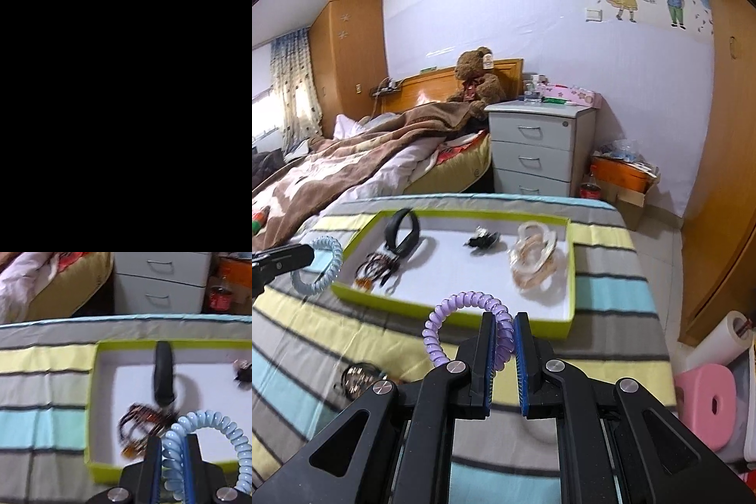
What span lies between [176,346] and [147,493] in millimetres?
237

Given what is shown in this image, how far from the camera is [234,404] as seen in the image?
26.5cm

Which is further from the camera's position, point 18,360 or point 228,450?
point 18,360

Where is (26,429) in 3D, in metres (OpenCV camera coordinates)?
(-0.101, 0.051, 0.249)

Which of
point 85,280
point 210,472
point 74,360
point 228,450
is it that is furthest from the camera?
point 85,280

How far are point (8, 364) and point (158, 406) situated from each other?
19.9cm

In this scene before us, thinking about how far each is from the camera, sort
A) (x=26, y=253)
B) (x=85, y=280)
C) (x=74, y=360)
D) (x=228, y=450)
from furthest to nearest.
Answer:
(x=85, y=280) > (x=26, y=253) > (x=74, y=360) > (x=228, y=450)

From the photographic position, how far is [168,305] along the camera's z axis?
107.4 cm

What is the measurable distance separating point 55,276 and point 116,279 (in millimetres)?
349

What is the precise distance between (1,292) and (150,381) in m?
0.472

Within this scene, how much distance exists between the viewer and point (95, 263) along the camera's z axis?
0.935m

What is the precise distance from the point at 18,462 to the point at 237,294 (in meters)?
1.162

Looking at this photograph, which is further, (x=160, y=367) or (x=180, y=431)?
(x=160, y=367)

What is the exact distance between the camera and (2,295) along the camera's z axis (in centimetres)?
55.8

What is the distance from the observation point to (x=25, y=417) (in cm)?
26.0

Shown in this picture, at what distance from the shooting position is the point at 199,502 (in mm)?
72

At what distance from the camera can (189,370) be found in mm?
303

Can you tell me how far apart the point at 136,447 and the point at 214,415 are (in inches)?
4.44

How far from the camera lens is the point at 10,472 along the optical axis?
0.708ft

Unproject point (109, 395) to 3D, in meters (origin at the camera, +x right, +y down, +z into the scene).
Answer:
(-0.018, 0.018, 0.278)

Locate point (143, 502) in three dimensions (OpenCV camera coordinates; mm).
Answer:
(4, 39, 76)

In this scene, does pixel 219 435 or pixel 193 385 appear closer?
pixel 219 435

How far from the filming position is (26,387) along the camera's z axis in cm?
28.9
